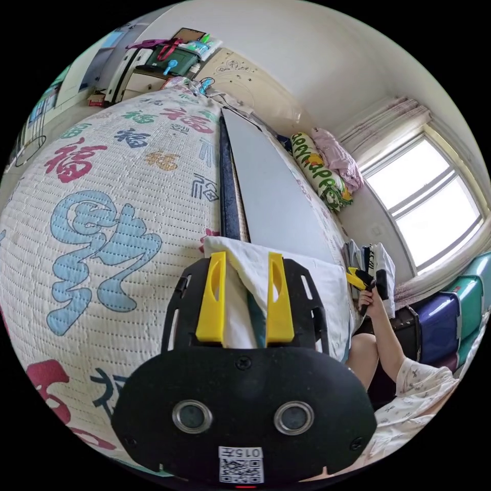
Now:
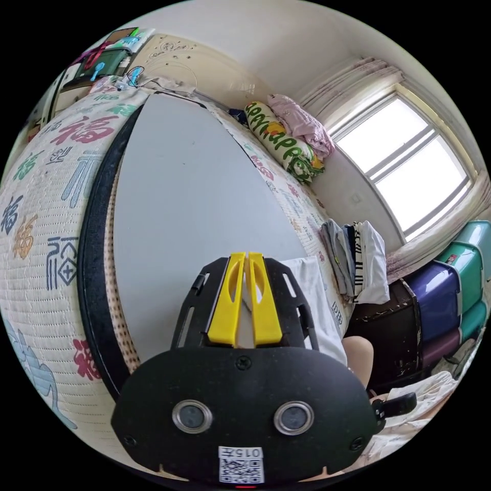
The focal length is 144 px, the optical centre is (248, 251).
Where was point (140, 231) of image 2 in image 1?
[253, 197]
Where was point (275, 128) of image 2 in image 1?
[315, 159]
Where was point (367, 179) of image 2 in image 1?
[389, 215]
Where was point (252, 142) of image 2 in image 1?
[295, 168]
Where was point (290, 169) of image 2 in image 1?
[323, 197]
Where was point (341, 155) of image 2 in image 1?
[369, 190]
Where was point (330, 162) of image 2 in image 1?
[358, 196]
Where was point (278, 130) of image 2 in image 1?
[317, 161]
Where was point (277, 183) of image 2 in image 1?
[313, 204]
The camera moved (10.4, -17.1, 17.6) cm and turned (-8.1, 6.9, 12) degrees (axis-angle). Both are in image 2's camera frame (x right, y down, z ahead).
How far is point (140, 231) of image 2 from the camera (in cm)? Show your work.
Match in image 1: (253, 197)
Lens distortion: too large to triangulate
Depth ≈ 19.2 cm
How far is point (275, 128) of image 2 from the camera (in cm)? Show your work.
Match in image 1: (315, 159)
Lens distortion: too large to triangulate
Depth ≈ 117.3 cm
